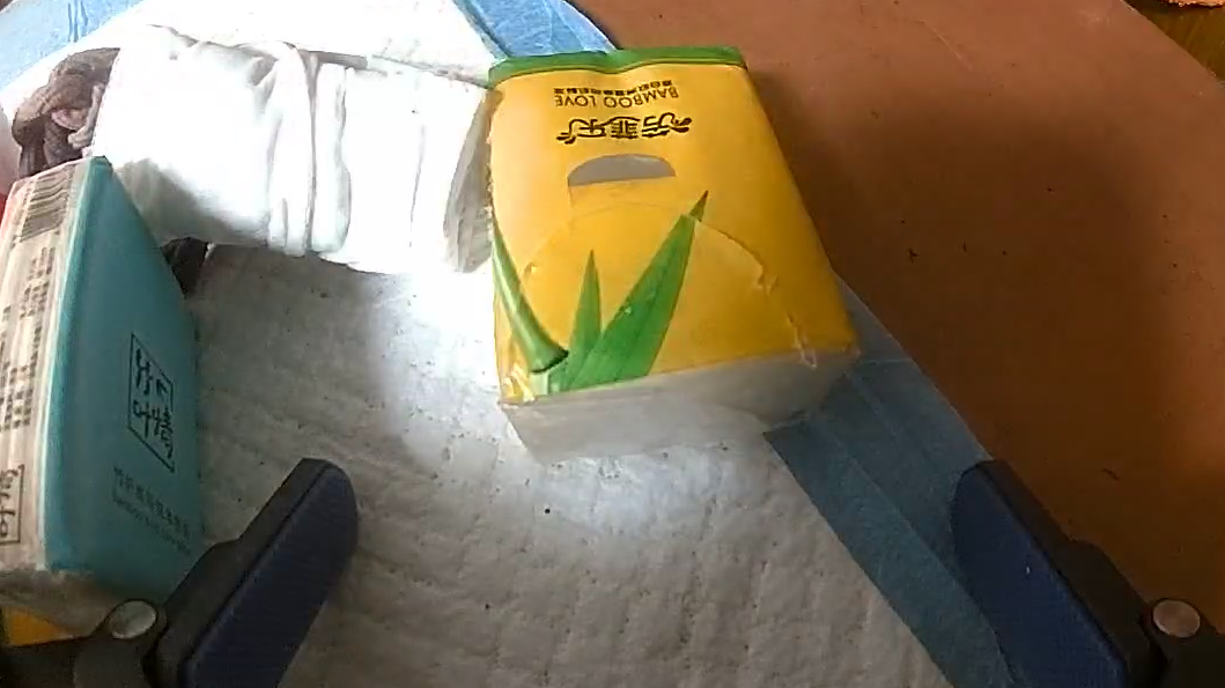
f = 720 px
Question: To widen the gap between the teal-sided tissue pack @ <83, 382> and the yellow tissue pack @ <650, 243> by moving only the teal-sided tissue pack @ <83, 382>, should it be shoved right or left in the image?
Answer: left

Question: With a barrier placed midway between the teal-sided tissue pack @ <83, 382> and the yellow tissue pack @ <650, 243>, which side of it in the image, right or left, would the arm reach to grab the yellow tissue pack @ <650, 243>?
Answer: right

